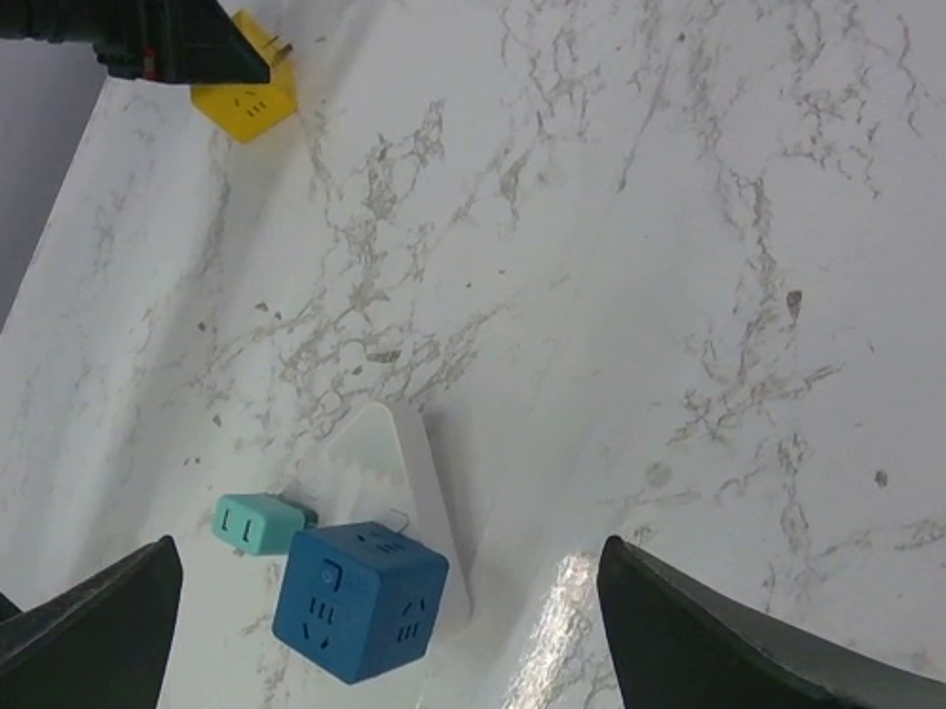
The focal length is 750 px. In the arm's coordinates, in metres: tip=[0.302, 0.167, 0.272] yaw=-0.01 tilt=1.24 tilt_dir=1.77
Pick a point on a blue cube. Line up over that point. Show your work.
Blue cube: pixel (359, 605)
Spot straight below the gripper: (667, 638)
Gap right in the picture ≈ -0.117 m
Gap up in the picture ≈ 0.016 m
Picture right, in the arm's axes = (cos(yaw), sin(yaw)) = (cos(-0.01), sin(-0.01)) = (1.000, -0.010)
Picture up, in the arm's axes = (-sin(yaw), cos(yaw)) = (0.010, 1.000)
Move = gap right * picture right + gap up * picture up = -0.117 * (1.000, -0.010) + 0.016 * (0.010, 1.000) = (-0.117, 0.017) m
New position = tip + move = (0.302, 0.167) + (-0.117, 0.017) = (0.185, 0.184) m
Distance to move = sqrt((-0.117)^2 + 0.017^2) = 0.118 m
Lined up already (within 0.02 m)? 0.118 >= 0.02, so no
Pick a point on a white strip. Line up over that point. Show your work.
White strip: pixel (411, 466)
Spot straight below the gripper: (667, 638)
Gap right in the picture ≈ -0.117 m
Gap up in the picture ≈ 0.096 m
Picture right, in the arm's axes = (cos(yaw), sin(yaw)) = (cos(-0.01), sin(-0.01)) = (1.000, -0.010)
Picture up, in the arm's axes = (-sin(yaw), cos(yaw)) = (0.010, 1.000)
Move = gap right * picture right + gap up * picture up = -0.117 * (1.000, -0.010) + 0.096 * (0.010, 1.000) = (-0.116, 0.097) m
New position = tip + move = (0.302, 0.167) + (-0.116, 0.097) = (0.186, 0.264) m
Distance to move = sqrt((-0.116)^2 + 0.097^2) = 0.151 m
Lined up already (within 0.02 m)? 0.151 >= 0.02, so no
